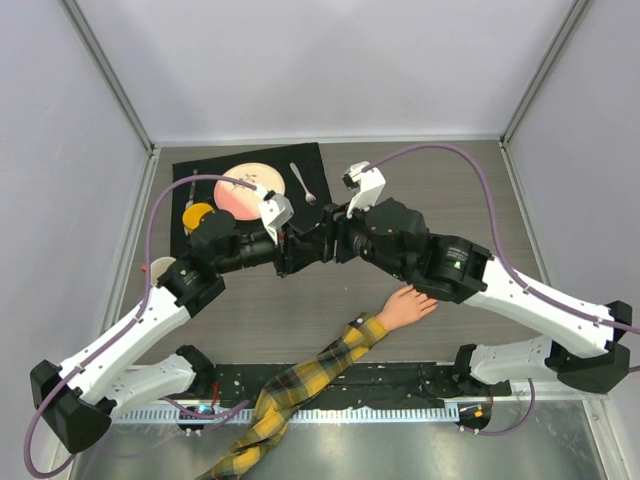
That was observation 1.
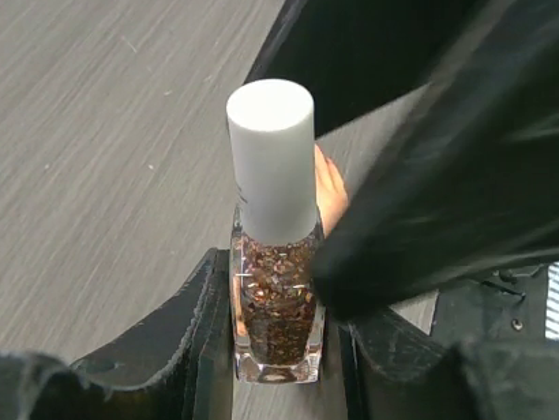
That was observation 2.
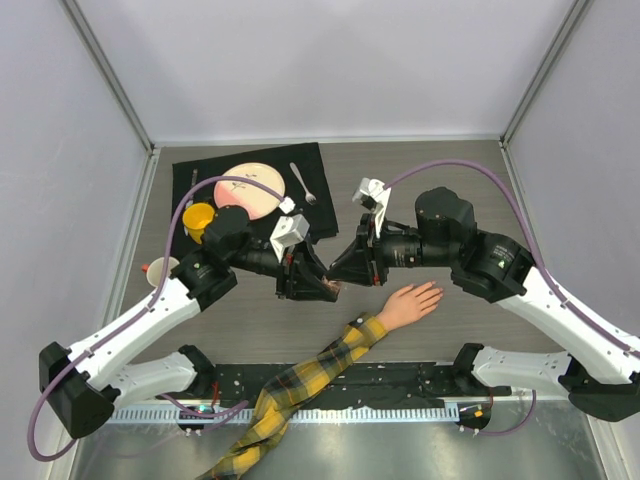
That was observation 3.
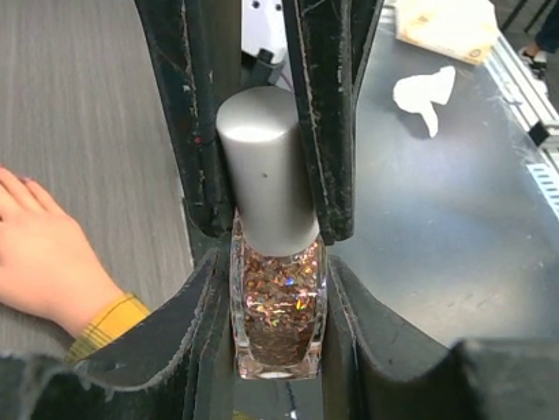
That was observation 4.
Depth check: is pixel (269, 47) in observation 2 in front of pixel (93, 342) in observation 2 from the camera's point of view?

Yes

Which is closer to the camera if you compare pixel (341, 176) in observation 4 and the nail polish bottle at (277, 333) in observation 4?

I'd say pixel (341, 176) in observation 4.

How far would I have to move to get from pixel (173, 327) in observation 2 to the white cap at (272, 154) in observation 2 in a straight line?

Roughly 0.034 metres in a straight line.

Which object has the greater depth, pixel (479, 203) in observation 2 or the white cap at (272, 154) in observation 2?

The white cap at (272, 154) in observation 2, I'd say.

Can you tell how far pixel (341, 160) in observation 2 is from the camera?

0.549 metres from the camera.

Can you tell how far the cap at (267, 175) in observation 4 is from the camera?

Approximately 0.088 metres.

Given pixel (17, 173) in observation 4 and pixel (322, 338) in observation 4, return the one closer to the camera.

Pixel (322, 338) in observation 4.

